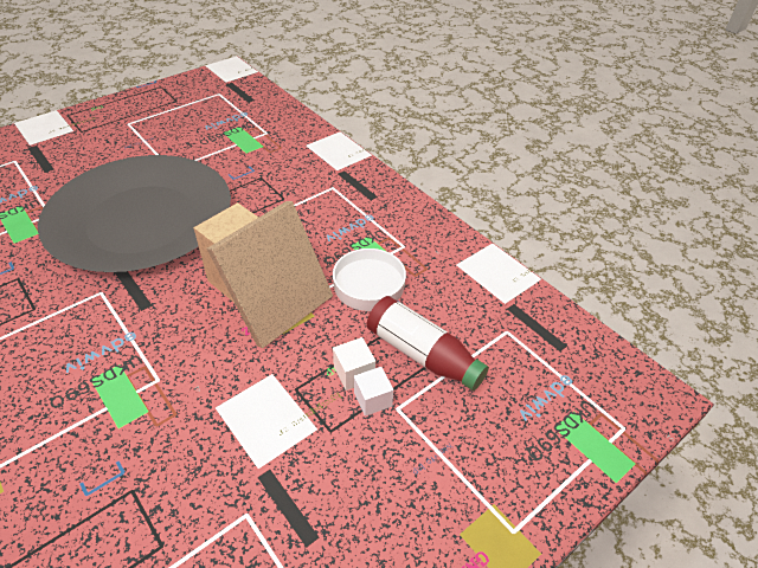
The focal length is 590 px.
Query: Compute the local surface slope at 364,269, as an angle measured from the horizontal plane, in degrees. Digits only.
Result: 0
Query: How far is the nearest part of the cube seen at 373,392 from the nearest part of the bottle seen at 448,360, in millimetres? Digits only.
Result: 38
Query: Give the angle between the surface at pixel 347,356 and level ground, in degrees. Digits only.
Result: 0
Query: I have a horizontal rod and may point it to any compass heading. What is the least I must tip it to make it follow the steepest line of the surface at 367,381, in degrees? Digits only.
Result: 0
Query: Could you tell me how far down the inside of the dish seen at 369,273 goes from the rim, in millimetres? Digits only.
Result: 16
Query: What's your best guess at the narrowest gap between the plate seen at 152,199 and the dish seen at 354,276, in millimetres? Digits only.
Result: 163
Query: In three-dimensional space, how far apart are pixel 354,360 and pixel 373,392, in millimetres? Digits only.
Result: 41
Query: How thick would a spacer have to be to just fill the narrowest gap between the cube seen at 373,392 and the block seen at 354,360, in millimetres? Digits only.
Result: 6
